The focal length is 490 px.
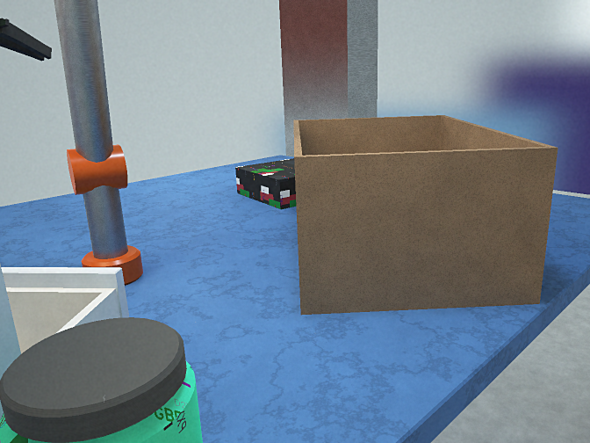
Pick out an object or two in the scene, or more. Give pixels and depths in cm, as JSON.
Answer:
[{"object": "jar", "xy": [102, 387], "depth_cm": 19.3}]

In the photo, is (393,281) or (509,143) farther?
(509,143)

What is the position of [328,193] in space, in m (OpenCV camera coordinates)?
(0.034, -0.028, 0.485)

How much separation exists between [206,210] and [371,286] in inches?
19.90

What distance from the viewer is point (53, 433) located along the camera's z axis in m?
0.183

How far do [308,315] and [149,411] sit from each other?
336mm

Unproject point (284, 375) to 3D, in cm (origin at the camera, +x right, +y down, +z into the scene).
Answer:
(-0.8, 13.2, 42.0)

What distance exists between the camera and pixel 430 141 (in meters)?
0.841

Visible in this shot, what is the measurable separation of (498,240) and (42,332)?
44.6cm

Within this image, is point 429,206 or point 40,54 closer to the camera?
point 429,206

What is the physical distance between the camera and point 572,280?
22.59 inches

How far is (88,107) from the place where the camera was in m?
0.544

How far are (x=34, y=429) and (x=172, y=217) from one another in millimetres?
739

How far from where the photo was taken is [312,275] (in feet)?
1.675

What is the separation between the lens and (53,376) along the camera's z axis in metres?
0.202

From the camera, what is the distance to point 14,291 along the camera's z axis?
0.434m

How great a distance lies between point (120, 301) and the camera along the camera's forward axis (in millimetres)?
435

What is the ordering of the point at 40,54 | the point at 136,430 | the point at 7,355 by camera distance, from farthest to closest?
1. the point at 40,54
2. the point at 7,355
3. the point at 136,430
